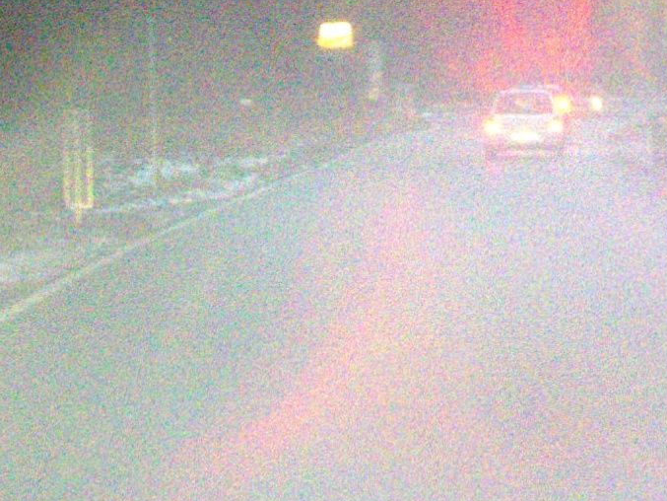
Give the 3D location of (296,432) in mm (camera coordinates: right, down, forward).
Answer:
(-160, 769, 14382)

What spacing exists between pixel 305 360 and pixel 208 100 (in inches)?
1896

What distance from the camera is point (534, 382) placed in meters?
17.5

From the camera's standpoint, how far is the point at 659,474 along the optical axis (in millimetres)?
13336

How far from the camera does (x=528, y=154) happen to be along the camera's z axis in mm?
67374

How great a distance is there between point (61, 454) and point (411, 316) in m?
7.50

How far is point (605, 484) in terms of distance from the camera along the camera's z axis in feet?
42.9

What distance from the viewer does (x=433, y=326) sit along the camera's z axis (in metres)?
21.7

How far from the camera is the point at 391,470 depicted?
1353 cm

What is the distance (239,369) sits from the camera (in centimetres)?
1771

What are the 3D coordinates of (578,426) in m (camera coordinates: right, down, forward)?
(1.11, 0.79, 15.42)

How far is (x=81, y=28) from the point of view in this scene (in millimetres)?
57551

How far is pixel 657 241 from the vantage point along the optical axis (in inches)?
2589

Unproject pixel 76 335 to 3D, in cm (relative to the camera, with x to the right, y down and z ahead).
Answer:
(-155, 51, 2034)

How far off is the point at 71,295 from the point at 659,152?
42.1 m
